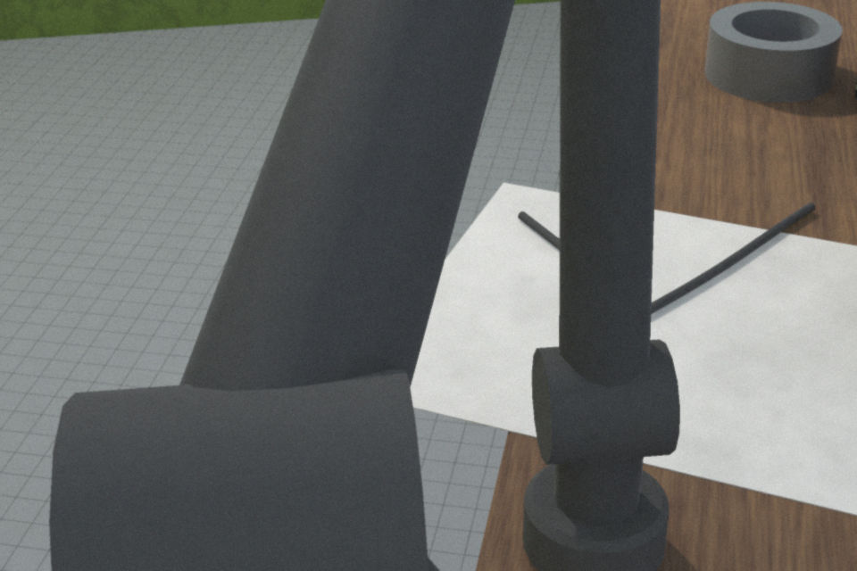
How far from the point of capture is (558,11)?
359.0 centimetres

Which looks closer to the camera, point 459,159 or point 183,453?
point 183,453

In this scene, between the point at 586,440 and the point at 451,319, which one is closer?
the point at 586,440

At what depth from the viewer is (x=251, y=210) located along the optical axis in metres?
0.277

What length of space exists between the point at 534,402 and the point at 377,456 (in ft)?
1.495

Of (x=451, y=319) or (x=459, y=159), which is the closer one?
(x=459, y=159)

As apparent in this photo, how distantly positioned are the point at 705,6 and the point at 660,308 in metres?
0.566

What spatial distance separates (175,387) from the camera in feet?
0.815

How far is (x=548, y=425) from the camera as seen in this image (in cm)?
63.8

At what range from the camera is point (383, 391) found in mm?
239

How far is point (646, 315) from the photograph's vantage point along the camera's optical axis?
0.629 metres

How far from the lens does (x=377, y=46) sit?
0.288 m

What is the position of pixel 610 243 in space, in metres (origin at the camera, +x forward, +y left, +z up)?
(0.604, -0.081, 0.019)

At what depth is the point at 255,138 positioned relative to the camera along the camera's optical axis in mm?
2974

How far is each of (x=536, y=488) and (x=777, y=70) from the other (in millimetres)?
590

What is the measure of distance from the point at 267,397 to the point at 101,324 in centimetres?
219.8

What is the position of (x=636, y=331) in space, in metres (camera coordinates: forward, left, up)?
(0.626, -0.097, -0.021)

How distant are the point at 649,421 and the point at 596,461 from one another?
1.41 inches

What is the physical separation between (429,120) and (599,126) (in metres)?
0.314

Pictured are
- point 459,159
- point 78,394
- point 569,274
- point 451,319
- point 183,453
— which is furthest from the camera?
point 451,319

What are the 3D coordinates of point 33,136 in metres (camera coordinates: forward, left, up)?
(2.998, 0.877, 0.330)

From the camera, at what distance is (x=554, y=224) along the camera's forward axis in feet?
3.259

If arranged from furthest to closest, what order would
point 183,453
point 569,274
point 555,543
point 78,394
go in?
point 555,543 → point 569,274 → point 78,394 → point 183,453
